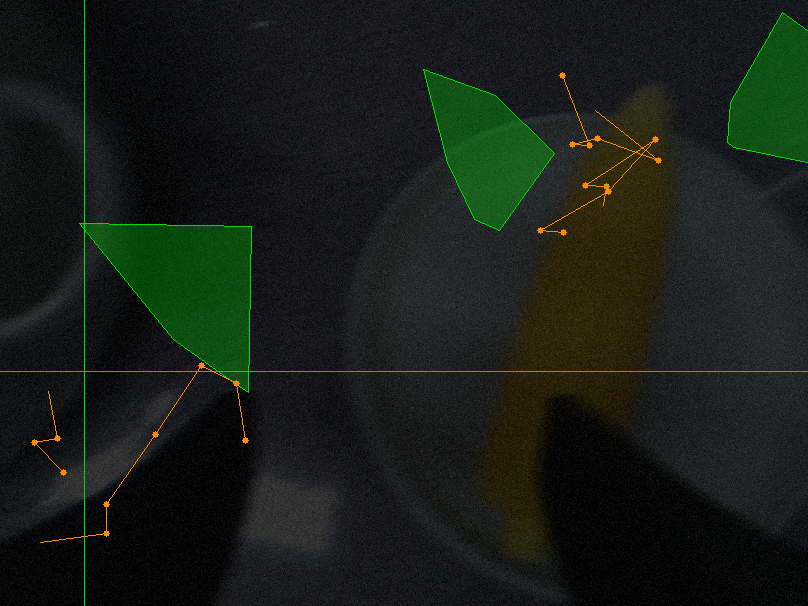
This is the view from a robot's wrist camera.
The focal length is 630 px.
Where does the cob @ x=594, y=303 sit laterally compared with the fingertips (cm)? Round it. Right 7 centimeters
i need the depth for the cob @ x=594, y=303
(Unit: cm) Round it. 23 centimeters
